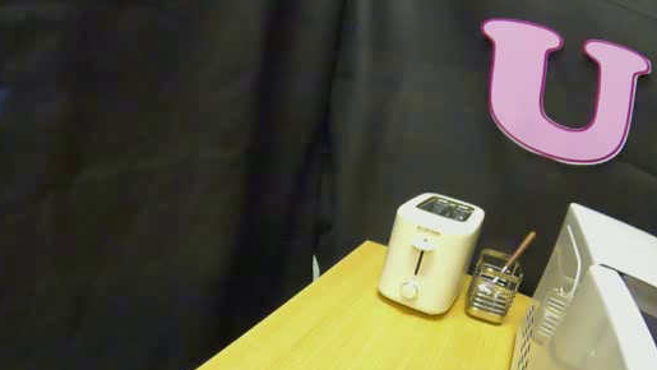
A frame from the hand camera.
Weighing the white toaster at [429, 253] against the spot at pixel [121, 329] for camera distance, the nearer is the spot at pixel [121, 329].
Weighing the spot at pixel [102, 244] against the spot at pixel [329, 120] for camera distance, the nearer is the spot at pixel [102, 244].
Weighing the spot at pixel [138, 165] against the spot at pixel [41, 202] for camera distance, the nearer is the spot at pixel [41, 202].
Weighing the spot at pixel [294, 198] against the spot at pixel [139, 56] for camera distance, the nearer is the spot at pixel [139, 56].
